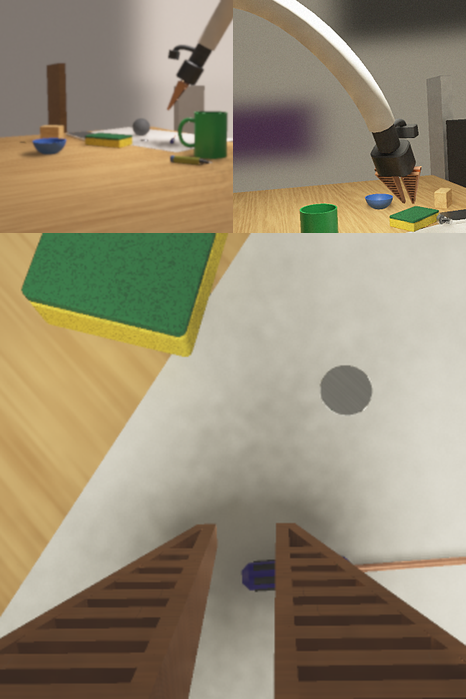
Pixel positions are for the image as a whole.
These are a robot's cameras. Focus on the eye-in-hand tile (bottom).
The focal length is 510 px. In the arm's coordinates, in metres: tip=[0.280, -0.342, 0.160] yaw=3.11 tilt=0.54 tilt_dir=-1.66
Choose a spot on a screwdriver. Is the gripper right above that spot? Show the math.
Screwdriver: pixel (264, 568)
Where the gripper would land: (253, 554)
Gap right in the image ≈ 0.005 m
Gap up in the image ≈ -0.006 m
Image right, in the arm's axes = (cos(yaw), sin(yaw)) = (cos(3.11), sin(3.11)) = (-1.000, 0.032)
Image up, in the arm's axes = (-sin(yaw), cos(yaw)) = (-0.032, -1.000)
Move = gap right × image right + gap up × image up = 0.005 × (-1.000, 0.032) + (-0.006) × (-0.032, -1.000) = (-0.005, 0.006) m
Target = tip + move = (0.280, -0.342) + (-0.005, 0.006) = (0.275, -0.336) m
Distance to move = √((-0.005)² + 0.006²) = 0.008 m
Lined up (within 0.02 m)? 0.008 < 0.02, so yes
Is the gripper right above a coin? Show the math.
Coin: pixel (345, 389)
Where the gripper would land: (253, 554)
Gap right in the image ≈ 0.044 m
Gap up in the image ≈ 0.075 m
Image right, in the arm's axes = (cos(yaw), sin(yaw)) = (cos(3.11), sin(3.11)) = (-1.000, 0.032)
Image up, in the arm's axes = (-sin(yaw), cos(yaw)) = (-0.032, -1.000)
Move = gap right × image right + gap up × image up = 0.044 × (-1.000, 0.032) + 0.075 × (-0.032, -1.000) = (-0.046, -0.074) m
Target = tip + move = (0.280, -0.342) + (-0.046, -0.074) = (0.234, -0.416) m
Distance to move = √((-0.046)² + (-0.074)²) = 0.087 m
Lined up (within 0.02 m)? 0.087 ≥ 0.02, so no
